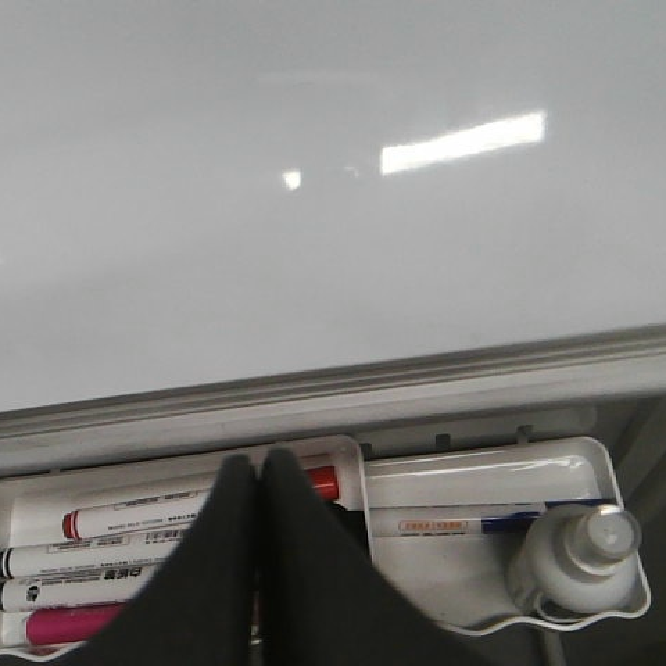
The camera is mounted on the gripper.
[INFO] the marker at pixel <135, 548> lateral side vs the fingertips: left
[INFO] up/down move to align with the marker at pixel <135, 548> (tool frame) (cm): 15.4 down
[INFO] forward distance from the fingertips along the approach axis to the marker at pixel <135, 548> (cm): 17.8
